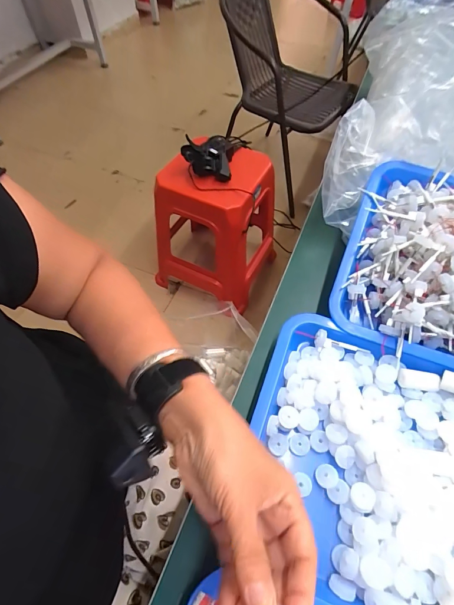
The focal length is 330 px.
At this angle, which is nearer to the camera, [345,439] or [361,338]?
[345,439]

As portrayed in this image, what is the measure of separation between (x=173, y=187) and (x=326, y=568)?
916 mm

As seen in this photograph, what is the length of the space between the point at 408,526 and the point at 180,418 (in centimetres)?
21.8

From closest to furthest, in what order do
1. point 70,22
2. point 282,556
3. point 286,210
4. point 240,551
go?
1. point 240,551
2. point 282,556
3. point 286,210
4. point 70,22

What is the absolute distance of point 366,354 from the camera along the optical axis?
0.37 metres

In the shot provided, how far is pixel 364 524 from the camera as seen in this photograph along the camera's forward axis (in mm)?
282

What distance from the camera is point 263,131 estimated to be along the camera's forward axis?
6.481 ft

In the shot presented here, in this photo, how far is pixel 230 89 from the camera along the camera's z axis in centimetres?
215.9

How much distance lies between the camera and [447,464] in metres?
0.30

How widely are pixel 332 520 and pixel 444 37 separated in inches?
27.08

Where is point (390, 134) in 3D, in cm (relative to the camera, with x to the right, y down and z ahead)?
(22.3, -22.9, 44.6)

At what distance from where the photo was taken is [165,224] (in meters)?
1.10

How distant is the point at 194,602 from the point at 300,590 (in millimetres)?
104

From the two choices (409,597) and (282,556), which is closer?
(282,556)

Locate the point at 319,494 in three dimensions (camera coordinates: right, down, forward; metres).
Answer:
(0.090, 0.185, 0.316)

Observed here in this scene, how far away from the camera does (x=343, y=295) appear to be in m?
0.39

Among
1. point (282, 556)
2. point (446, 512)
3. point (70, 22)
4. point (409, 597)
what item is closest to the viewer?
point (282, 556)

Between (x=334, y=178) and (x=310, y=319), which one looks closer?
(x=310, y=319)

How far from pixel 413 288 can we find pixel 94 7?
2.65 metres

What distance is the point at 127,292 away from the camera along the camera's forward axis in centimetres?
32.1

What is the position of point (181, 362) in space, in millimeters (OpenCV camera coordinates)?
(-38, 50, 273)

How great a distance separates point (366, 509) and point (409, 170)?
1.351 feet

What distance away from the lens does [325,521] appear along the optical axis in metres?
0.30
